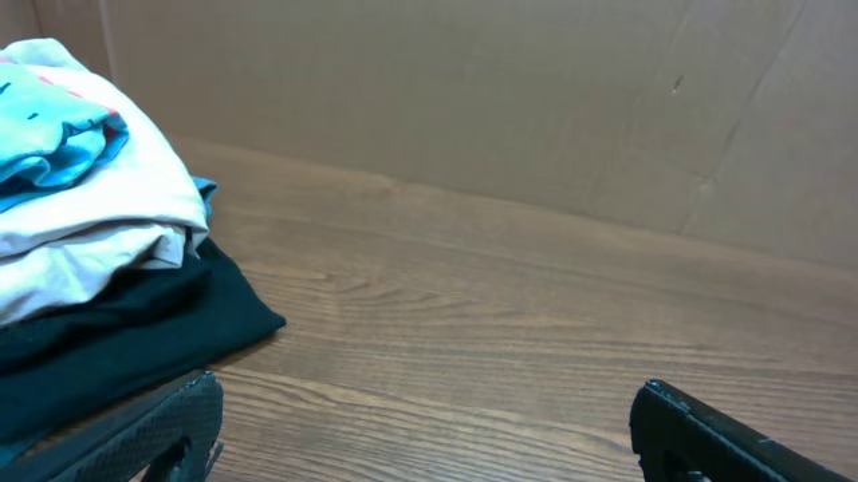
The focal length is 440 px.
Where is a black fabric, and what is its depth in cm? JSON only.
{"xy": [102, 362], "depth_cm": 24.3}
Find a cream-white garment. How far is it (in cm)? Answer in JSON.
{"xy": [126, 220], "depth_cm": 24.9}
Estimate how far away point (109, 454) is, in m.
0.063
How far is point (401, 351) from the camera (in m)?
0.334
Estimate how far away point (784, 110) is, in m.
0.555
